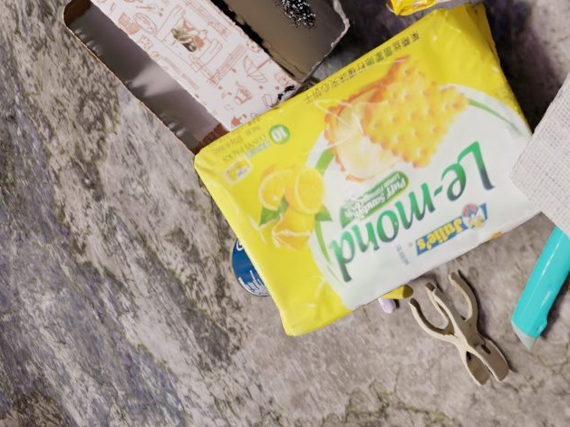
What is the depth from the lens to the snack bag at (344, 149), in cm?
60.2
